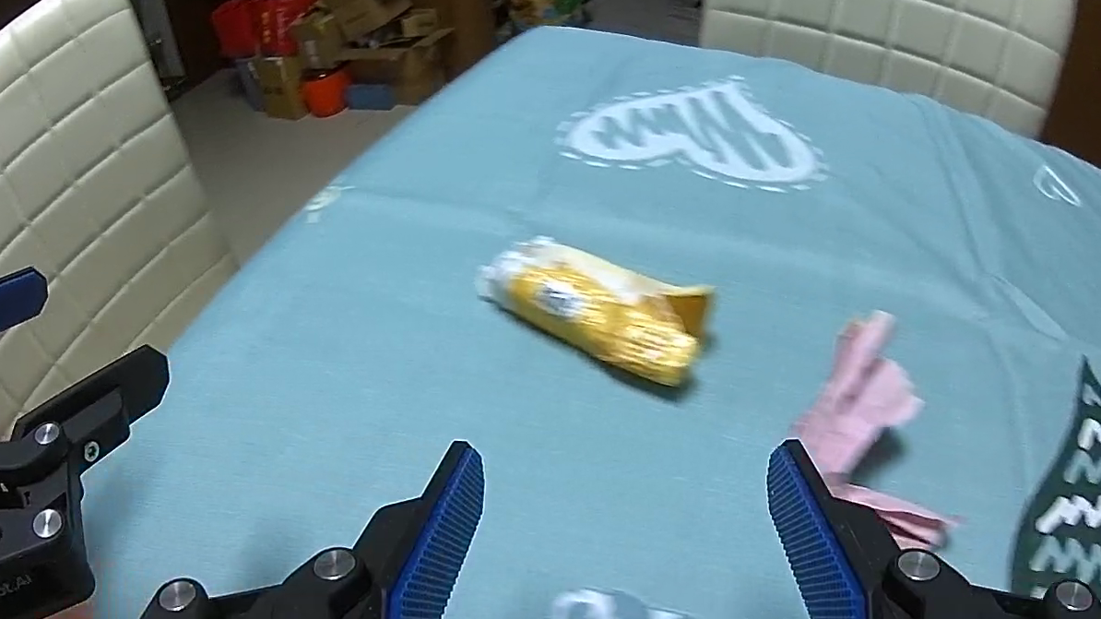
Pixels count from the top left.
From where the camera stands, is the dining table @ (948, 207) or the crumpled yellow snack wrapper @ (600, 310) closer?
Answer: the crumpled yellow snack wrapper
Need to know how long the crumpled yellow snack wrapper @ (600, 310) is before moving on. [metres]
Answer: 0.095 m
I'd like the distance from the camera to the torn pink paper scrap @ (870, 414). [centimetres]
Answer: 17.6 cm
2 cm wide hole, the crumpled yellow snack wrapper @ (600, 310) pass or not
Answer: no
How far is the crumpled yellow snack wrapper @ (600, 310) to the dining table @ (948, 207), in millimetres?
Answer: 245 mm
